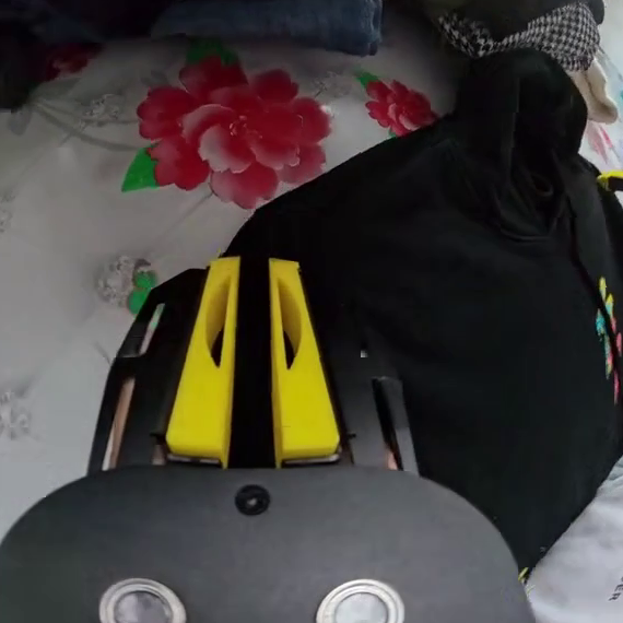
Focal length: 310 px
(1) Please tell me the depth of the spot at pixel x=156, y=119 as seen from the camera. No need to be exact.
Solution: 20 cm.
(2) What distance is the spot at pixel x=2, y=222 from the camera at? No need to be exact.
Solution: 15 cm.
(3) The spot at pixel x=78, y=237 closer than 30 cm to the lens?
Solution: Yes.
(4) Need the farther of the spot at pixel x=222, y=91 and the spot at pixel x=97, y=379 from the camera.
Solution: The spot at pixel x=222, y=91.
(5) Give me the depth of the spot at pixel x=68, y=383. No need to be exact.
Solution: 17 cm.
